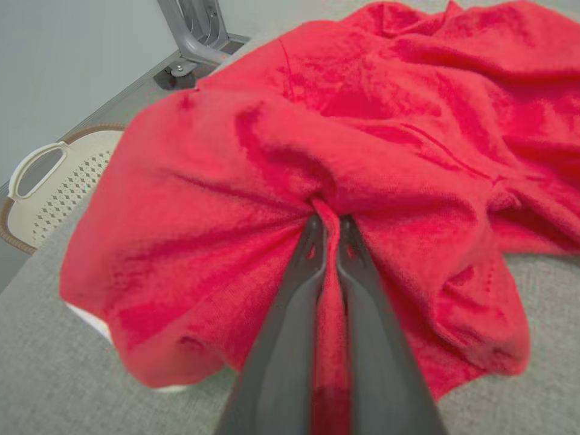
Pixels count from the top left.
[request] Would you say pixel (104, 200) is behind pixel (415, 259), depth-wise, from the camera's view?
(a) No (b) Yes
[reply] b
[request] What's the depth to pixel (180, 314)?
(a) 8.9 in (b) 4.3 in (c) 18.3 in (d) 2.1 in
[reply] b
[request] What's the camera's distance to pixel (88, 41)?
(a) 55.9 in (b) 86.5 in (c) 23.4 in (d) 36.2 in
[reply] c
[request] How much farther from the viewer is pixel (388, 78) than pixel (195, 192)?
(a) 1.9 in (b) 1.0 in
[reply] b
[request] Give me the direct distance from pixel (88, 41) to pixel (104, 200).
(a) 48.9 in (b) 13.8 in (c) 92.1 in (d) 25.9 in
[reply] d
[request] Depth of pixel (444, 164) from the viewer?
(a) 19.7 in (b) 2.0 in (c) 4.3 in (d) 9.2 in
[reply] c
[request] Tell me how far it is between pixel (415, 259) and pixel (444, 164).
(a) 1.0 in (b) 1.8 in
[reply] b
